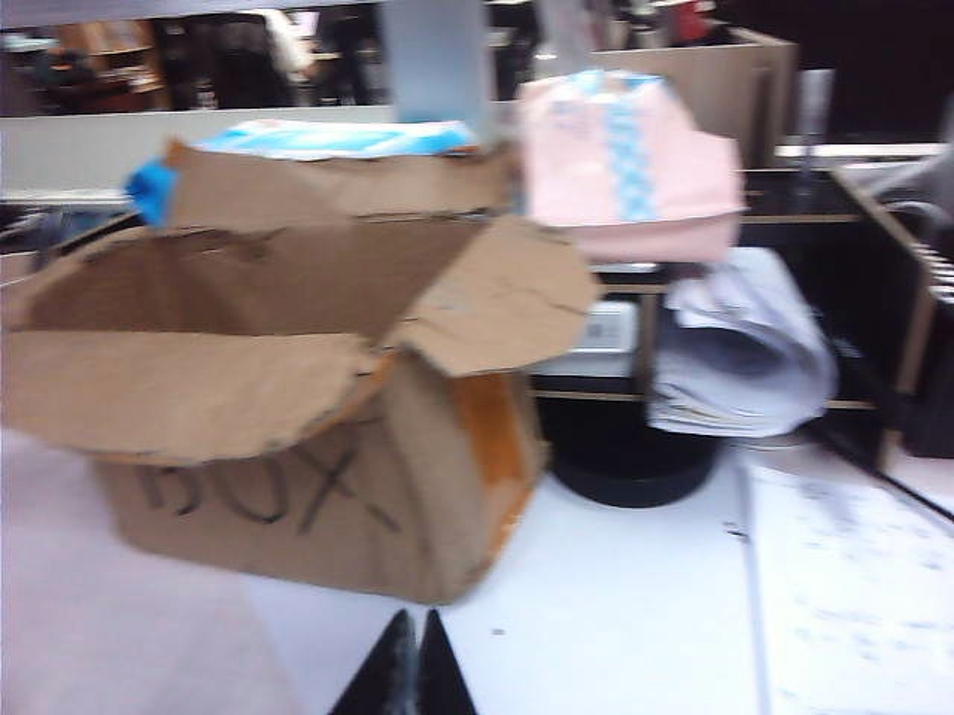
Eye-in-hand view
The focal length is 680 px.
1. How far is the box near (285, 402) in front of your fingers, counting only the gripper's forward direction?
10.8cm
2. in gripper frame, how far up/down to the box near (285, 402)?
down by 4.1cm
